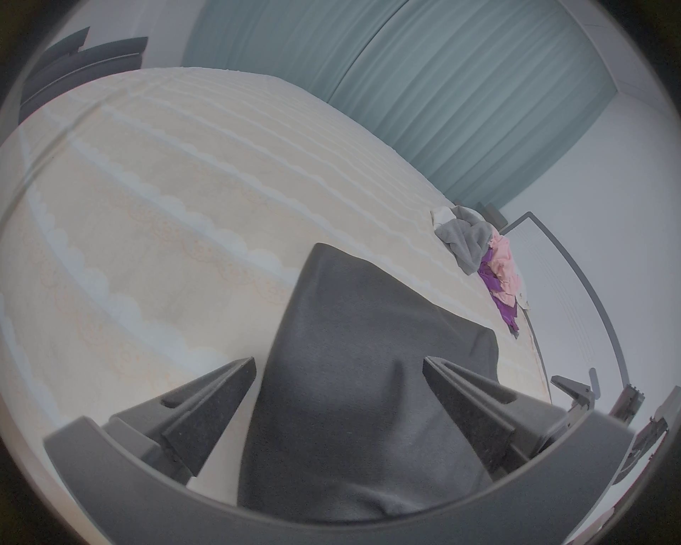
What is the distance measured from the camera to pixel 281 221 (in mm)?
156

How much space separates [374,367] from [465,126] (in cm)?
168.5

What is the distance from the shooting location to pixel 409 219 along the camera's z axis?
34.5 cm

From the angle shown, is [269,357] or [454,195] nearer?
[269,357]

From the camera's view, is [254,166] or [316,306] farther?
[254,166]

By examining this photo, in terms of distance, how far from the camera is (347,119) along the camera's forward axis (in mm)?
791

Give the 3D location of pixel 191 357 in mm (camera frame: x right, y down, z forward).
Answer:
(-75, 43, 73)

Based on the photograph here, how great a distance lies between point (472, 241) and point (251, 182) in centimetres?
46.5

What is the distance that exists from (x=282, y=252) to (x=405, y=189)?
469 millimetres

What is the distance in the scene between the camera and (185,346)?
73 mm

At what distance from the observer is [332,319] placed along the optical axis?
0.125m

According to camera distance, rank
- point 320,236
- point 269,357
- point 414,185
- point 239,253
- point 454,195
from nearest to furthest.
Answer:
point 269,357, point 239,253, point 320,236, point 414,185, point 454,195

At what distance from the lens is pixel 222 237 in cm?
11.7

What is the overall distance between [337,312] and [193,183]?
16.2cm

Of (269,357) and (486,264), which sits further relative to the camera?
(486,264)

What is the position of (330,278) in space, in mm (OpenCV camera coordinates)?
(-8, 5, 144)

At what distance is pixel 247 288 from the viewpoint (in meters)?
0.110

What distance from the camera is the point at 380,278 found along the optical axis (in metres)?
0.169

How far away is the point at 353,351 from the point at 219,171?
19.9 centimetres

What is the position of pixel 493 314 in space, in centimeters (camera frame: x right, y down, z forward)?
(40.4, 10.9, 38.9)

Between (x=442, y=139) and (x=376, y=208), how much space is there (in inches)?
55.55

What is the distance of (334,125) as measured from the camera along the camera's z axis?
1.660ft

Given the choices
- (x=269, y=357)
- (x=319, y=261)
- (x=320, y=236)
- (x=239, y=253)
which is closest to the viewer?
(x=269, y=357)
